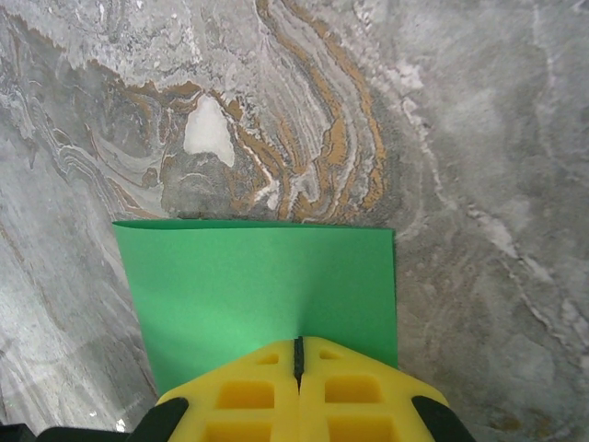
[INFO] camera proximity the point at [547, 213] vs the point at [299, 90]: the point at [547, 213]
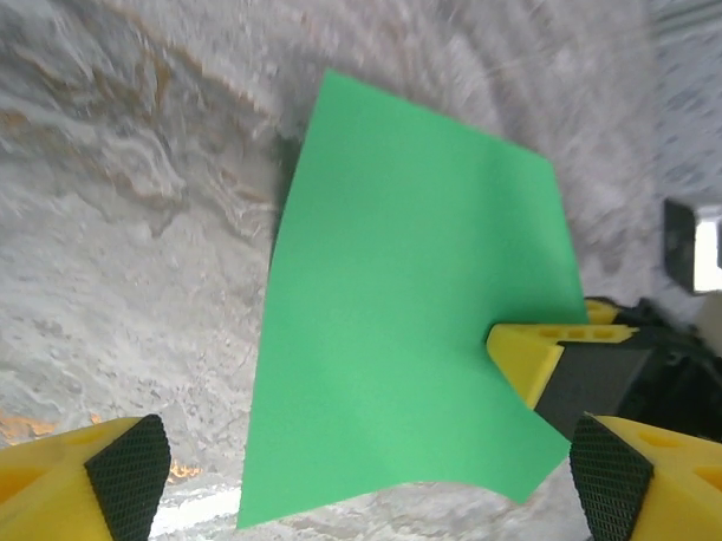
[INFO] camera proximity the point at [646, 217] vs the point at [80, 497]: the point at [80, 497]
